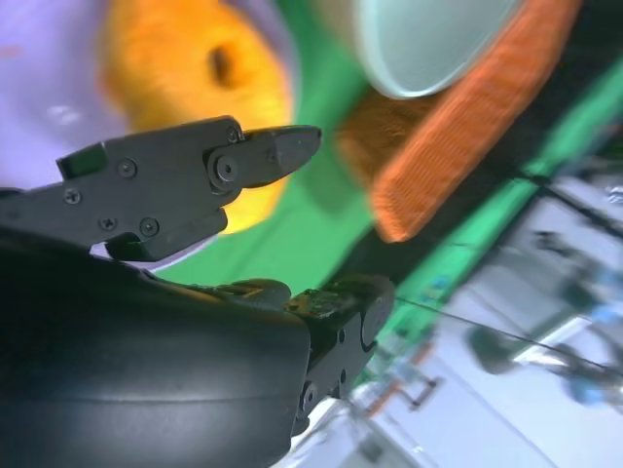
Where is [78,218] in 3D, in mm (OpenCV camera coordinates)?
(-54, -3, 86)

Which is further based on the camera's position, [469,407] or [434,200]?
[469,407]

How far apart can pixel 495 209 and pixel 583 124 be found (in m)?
0.404

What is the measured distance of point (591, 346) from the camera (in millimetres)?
1389

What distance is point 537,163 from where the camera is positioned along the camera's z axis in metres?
0.865

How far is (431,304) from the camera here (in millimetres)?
1061

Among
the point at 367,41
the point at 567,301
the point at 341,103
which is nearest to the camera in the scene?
the point at 367,41

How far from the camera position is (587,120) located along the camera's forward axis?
1.006m

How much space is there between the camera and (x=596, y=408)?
1.463 m

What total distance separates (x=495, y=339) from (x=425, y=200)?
3.521ft

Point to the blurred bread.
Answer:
[196, 88]

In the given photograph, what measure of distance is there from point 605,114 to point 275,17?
4.684 ft

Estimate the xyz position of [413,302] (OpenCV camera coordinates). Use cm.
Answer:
(22.8, 16.2, 88.3)

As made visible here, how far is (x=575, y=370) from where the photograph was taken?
52.45 inches

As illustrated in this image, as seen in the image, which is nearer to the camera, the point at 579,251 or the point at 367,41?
the point at 367,41

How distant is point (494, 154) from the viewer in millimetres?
837

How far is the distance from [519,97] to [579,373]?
127.7 cm

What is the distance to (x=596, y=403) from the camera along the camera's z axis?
4.189ft
